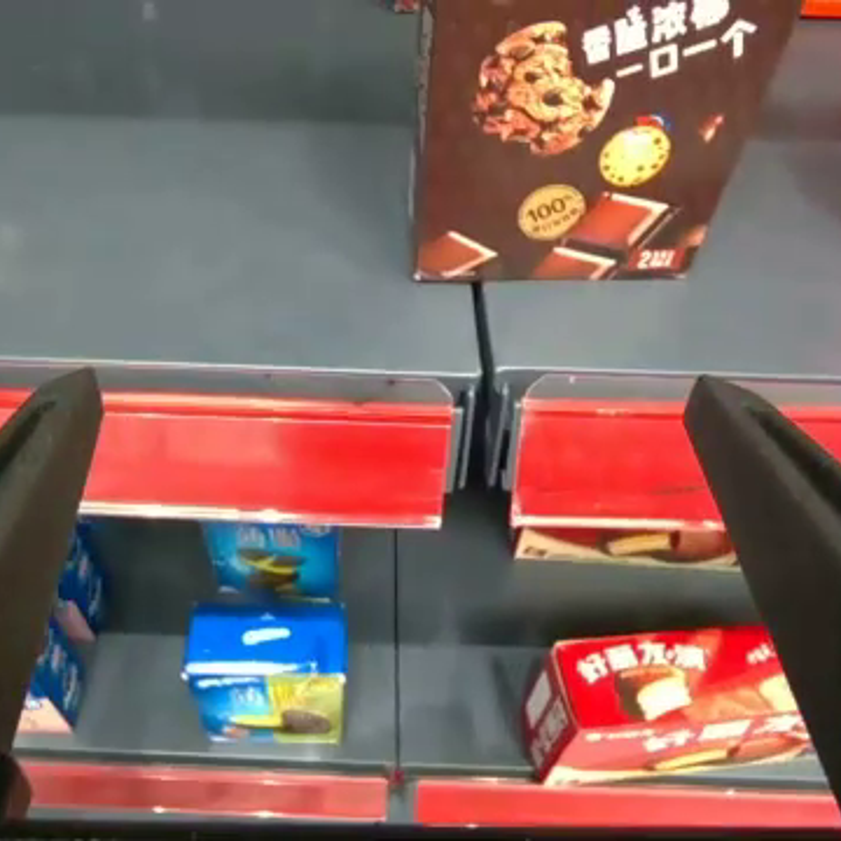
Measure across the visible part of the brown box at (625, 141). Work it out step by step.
Actual size ≈ 9.1 cm
Endpoints: (419, 141), (744, 141)
Size in the image = 744 − 419 = 325 px
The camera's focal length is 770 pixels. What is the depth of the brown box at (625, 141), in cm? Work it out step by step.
Distance from the camera = focal length × actual size / size in the image = 770 × 9.1 / 325 = 21.6 cm
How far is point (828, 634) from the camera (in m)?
0.09
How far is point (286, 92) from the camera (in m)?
0.33
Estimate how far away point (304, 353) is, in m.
0.23
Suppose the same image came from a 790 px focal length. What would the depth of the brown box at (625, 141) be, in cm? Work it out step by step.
Distance from the camera = focal length × actual size / size in the image = 790 × 9.1 / 325 = 22.1 cm
